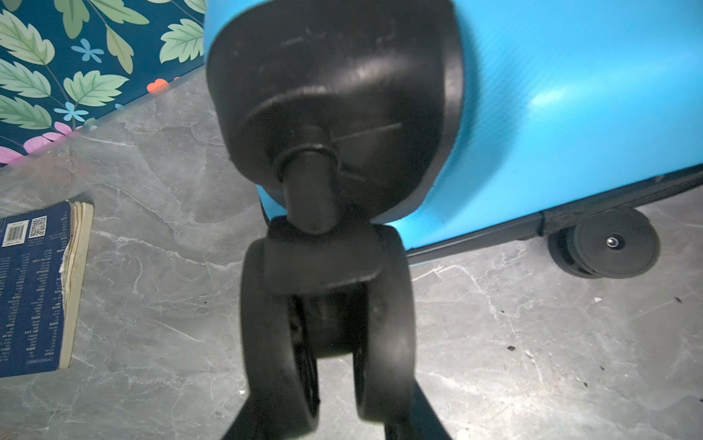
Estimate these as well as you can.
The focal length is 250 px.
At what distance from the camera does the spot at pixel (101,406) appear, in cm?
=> The camera sees the spot at pixel (101,406) at a depth of 26.2 centimetres.
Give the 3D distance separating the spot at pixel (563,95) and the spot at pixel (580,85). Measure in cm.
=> In the real scene, the spot at pixel (563,95) and the spot at pixel (580,85) are separated by 0.5 centimetres, point to point.
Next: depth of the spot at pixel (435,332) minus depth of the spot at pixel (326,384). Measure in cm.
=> Subtracting the depth of the spot at pixel (326,384) from that of the spot at pixel (435,332) gives 17.1 centimetres.
